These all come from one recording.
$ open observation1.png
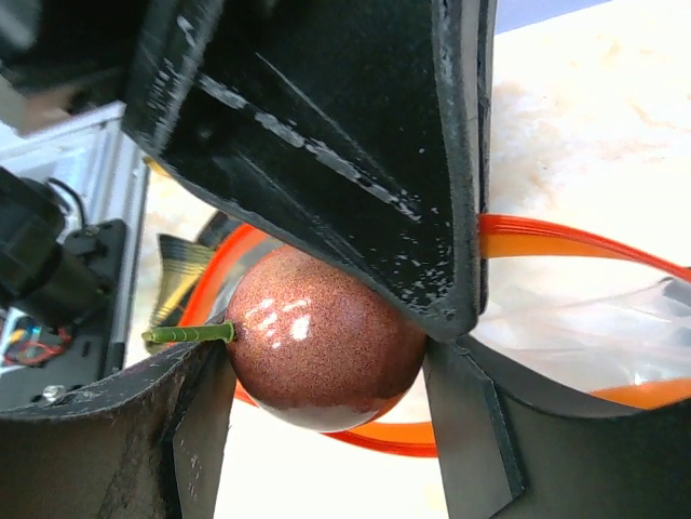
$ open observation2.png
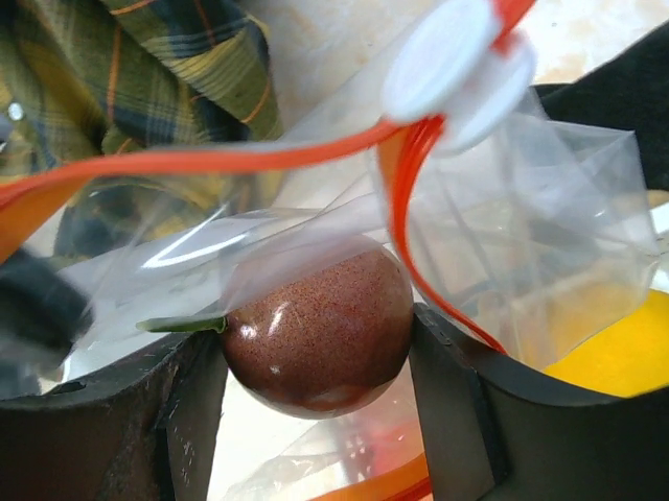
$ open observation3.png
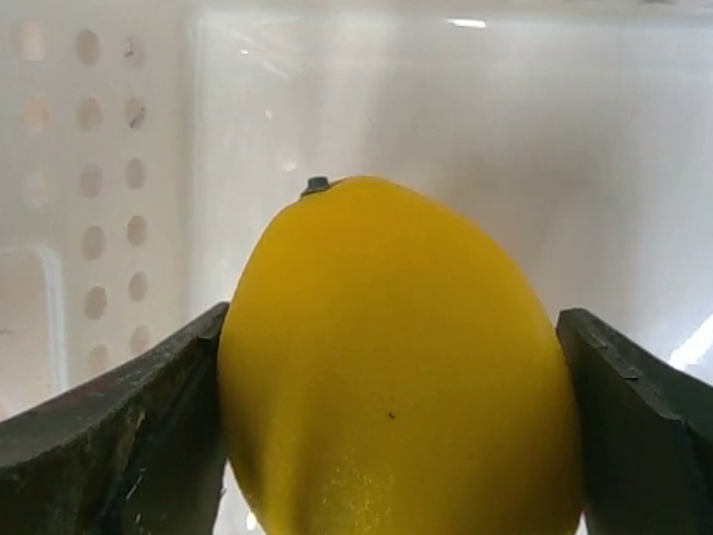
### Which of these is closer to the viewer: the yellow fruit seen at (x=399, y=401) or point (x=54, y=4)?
The yellow fruit seen at (x=399, y=401)

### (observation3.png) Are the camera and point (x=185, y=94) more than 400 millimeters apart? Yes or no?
No

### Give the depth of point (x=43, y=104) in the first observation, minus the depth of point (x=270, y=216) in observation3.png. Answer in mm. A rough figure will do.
-126 millimeters

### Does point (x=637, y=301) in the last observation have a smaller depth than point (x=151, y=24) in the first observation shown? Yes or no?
No

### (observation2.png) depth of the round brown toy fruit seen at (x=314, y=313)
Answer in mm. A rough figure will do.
108 millimeters

